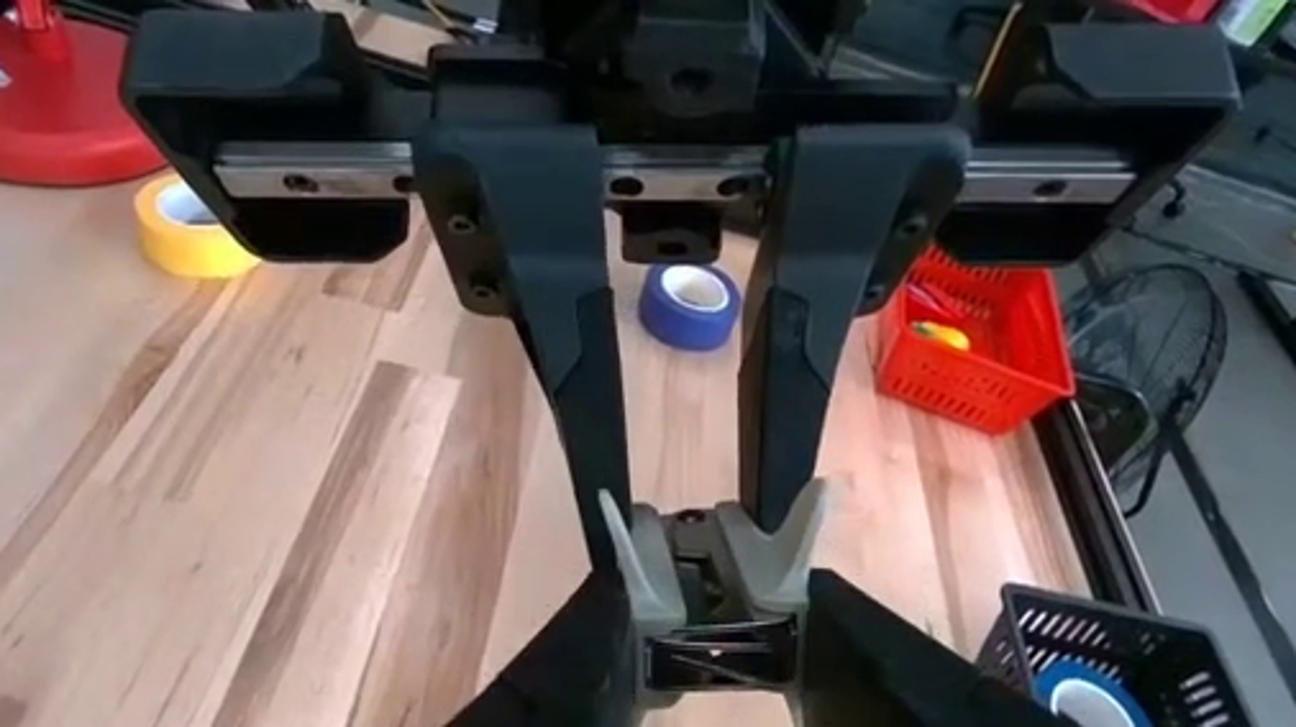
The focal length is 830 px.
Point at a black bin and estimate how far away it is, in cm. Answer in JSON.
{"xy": [1156, 654], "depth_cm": 39.2}
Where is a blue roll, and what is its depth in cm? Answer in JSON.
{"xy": [690, 293], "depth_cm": 51.5}
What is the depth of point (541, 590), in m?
0.37
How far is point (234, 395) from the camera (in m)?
0.39
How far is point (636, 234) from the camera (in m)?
0.18
